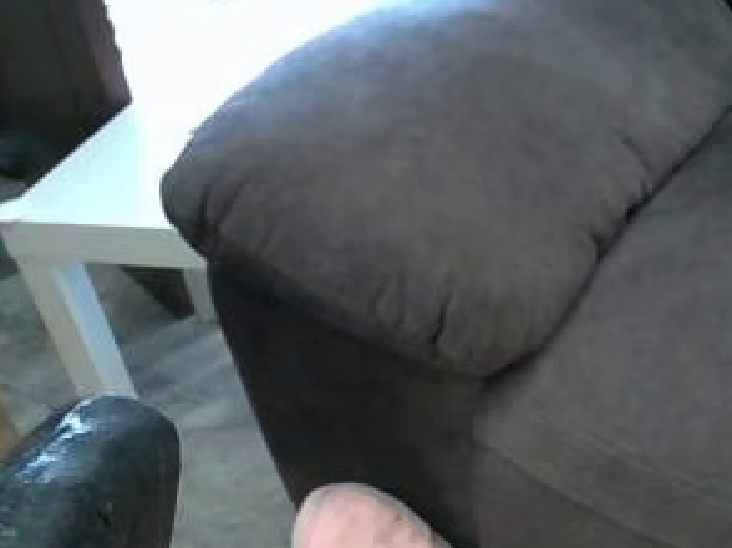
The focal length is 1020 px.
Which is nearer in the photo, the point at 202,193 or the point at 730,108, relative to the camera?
the point at 202,193

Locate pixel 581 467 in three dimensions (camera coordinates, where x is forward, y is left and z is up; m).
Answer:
(0.584, -0.128, -0.115)

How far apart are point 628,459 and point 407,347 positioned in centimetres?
14.5

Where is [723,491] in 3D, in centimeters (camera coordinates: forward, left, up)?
(54.1, -19.8, -12.1)

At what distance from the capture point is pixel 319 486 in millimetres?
774

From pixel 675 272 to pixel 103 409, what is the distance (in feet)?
1.936

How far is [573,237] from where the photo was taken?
24.95 inches

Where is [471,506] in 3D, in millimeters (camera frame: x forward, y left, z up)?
(650, -70, -154)

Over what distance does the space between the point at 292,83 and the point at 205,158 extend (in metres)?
0.076

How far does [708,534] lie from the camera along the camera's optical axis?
0.544m

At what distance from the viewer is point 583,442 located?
1.920 feet

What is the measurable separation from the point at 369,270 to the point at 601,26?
1.067ft

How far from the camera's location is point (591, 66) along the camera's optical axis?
73.4cm

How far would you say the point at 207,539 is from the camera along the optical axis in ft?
3.595

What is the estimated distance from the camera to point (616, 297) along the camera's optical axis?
0.636 m

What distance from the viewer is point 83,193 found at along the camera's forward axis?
3.569ft

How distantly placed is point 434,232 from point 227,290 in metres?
0.186

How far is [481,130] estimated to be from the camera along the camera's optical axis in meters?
0.632

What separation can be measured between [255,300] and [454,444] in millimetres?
167
